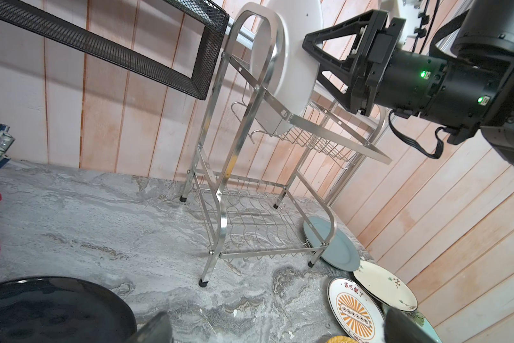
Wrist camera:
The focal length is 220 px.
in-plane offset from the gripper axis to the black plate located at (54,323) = Left 0.278 metres / down 0.164 metres.
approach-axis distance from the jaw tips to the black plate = 0.117 metres.
